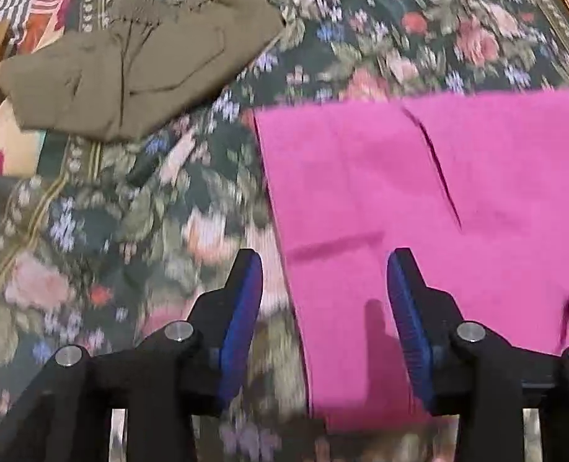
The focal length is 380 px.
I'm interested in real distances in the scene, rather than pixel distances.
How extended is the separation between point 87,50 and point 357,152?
36.8 cm

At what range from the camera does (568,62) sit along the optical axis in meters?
0.33

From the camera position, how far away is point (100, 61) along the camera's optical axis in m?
0.37

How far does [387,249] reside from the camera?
0.18 metres

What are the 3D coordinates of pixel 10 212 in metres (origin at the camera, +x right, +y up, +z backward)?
(-0.237, 0.003, -0.266)

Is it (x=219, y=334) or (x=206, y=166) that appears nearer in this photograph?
(x=219, y=334)

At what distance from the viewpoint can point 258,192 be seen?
9.68 inches

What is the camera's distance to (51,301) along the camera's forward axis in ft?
0.83

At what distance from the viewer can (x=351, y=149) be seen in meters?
0.22

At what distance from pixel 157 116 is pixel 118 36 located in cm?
13.8

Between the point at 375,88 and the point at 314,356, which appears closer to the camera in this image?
the point at 314,356

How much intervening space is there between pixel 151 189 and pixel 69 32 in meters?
0.30

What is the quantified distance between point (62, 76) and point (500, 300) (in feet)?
1.51

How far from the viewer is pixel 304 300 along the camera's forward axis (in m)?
0.18

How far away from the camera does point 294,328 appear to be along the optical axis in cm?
18.6

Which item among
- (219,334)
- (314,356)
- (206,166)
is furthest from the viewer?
(206,166)

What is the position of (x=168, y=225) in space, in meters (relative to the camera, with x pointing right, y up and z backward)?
(-0.073, 0.002, -0.234)

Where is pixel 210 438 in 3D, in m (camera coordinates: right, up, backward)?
(-0.037, -0.101, -0.161)

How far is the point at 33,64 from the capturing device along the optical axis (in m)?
0.35

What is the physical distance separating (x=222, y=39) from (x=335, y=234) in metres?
0.28

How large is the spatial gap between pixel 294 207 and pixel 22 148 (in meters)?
0.28

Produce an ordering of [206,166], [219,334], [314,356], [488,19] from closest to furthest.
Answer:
[219,334] < [314,356] < [206,166] < [488,19]

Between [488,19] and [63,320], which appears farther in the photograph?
[488,19]
